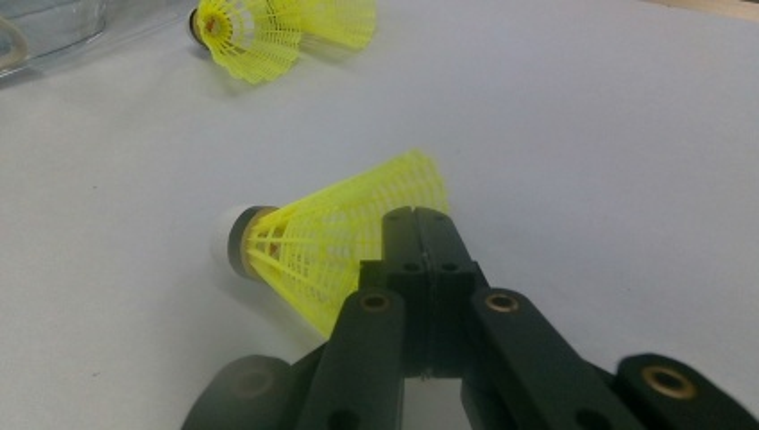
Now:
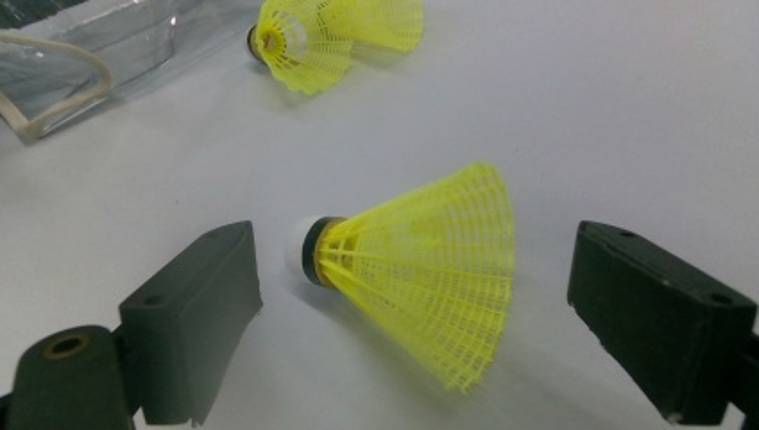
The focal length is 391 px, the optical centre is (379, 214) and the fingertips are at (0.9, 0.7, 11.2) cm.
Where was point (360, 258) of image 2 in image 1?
[287, 245]
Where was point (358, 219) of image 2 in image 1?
[290, 207]
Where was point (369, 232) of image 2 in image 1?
[299, 217]
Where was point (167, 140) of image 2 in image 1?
[90, 120]
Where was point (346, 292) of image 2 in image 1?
[272, 283]
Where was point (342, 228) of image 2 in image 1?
[273, 216]
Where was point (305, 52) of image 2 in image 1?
[251, 41]
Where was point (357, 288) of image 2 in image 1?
[283, 276]
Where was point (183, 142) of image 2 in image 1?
[109, 123]
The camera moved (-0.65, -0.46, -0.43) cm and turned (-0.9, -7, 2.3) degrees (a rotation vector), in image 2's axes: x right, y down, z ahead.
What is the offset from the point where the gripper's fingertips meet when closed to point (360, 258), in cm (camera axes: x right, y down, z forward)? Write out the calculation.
Same point in image 1: (287, 245)
Lens distortion: small
With the camera's turn undone = (287, 245) rotated by (0.9, 7, -2.3) degrees = (337, 241)
Disparity in x = 337 - 360 = -23 px
Pixels from centre = 337 - 379 = -42 px
Depth = (focal length × move right - pixels from centre × move ahead) / disparity = (391 × (-0.65) - (-42) × (-0.43)) / (-23) = (-254.15 - 18.06) / (-23) = -272.21 / (-23) = 11.8 cm
Right of the camera = (x - centre x) × depth / focal length = (360 - 379) × 11.8 / 391 = -0.6 cm
Down from the camera = (y - centre y) × depth / focal length = (258 - 214) × 11.8 / 391 = 1.3 cm
From the fingertips = (right, down, depth) - fingertips = (-0.6, 1.3, 11.8) - (0.9, 0.7, 11.2) = (-1.5, 0.6, 0.6) cm
Between the fingers? yes
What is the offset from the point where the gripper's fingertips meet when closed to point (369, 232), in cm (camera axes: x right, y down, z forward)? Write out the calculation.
Same point in image 1: (299, 217)
Lens distortion: small
With the camera's turn undone = (299, 217) rotated by (0.9, 7, -2.3) degrees = (348, 213)
Disparity in x = 348 - 369 = -21 px
Pixels from centre = 348 - 379 = -31 px
Depth = (focal length × move right - pixels from centre × move ahead) / disparity = (391 × (-0.65) - (-31) × (-0.43)) / (-21) = (-254.15 - 13.33) / (-21) = -267.48 / (-21) = 12.7 cm
Right of the camera = (x - centre x) × depth / focal length = (369 - 379) × 12.7 / 391 = -0.3 cm
Down from the camera = (y - centre y) × depth / focal length = (232 - 214) × 12.7 / 391 = 0.6 cm
From the fingertips = (right, down, depth) - fingertips = (-0.3, 0.6, 12.7) - (0.9, 0.7, 11.2) = (-1.2, -0.1, 1.5) cm
Between the fingers? maybe
